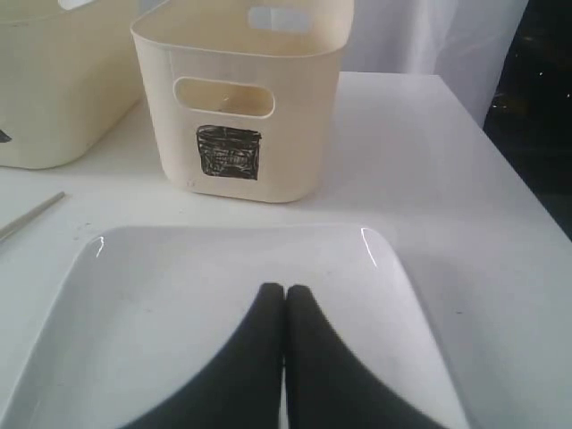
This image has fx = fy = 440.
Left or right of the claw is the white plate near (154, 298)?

left

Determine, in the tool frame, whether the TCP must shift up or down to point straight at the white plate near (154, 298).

down

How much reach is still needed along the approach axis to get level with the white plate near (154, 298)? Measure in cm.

18.2

